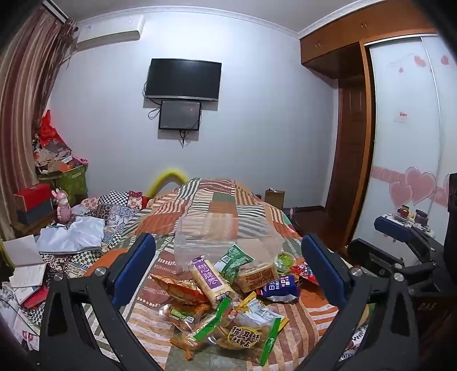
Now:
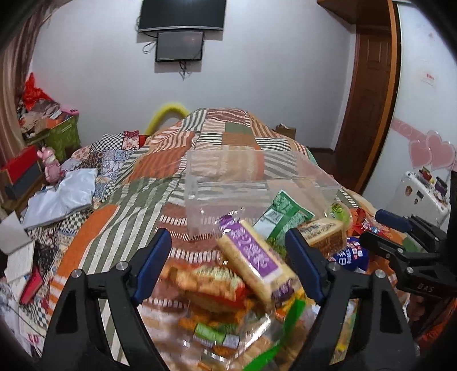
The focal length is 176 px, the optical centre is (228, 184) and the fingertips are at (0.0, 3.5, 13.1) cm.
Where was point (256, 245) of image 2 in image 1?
[211, 272]
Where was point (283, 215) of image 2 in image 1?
[231, 258]
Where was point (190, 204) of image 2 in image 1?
[178, 251]
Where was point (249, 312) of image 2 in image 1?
[204, 310]
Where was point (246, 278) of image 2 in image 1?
[203, 290]
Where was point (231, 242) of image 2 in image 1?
[197, 270]
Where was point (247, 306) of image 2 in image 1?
[204, 307]
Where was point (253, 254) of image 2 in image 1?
[208, 277]
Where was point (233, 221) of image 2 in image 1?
[201, 260]
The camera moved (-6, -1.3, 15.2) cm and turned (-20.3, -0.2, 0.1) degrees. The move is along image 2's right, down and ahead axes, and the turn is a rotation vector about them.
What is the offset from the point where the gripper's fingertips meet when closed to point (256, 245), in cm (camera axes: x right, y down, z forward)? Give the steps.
In image 1: (211, 272)
Lens distortion: too large to triangulate
Depth by eye ≈ 17.8 cm
Right of the camera ≈ 2.9 cm
Down from the camera ≈ 6.5 cm
Offset = (right, down, depth) − fingertips = (2.9, 6.5, 17.8) − (0.0, 3.5, 13.1) = (2.9, 3.0, 4.7) cm
Is that point where the fingertips would close? no
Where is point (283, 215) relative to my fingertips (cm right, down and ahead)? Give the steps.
In image 1: (231, 258)
Lens distortion: small
Corrected for the turn = (231, 258) rotated by (20.3, 0.2, -0.1) degrees = (231, 192)
Shift in x = 231 − 283 = -52 px
Pixels from centre = 231 − 228 = 3 px
Depth = (focal length × move right − pixels from centre × move ahead) ÷ shift = (176 × (-6) − 3 × 15.2) ÷ (-52) = (-1056 − 45.6) ÷ (-52) = -1101.6 ÷ (-52) = 21.2 cm
Right of the camera ≈ 6.9 cm
Down from the camera ≈ 4.0 cm
Offset = (right, down, depth) − fingertips = (6.9, 4.0, 21.2) − (0.0, 3.5, 13.1) = (6.9, 0.5, 8.1) cm
Is that point where the fingertips would close? no
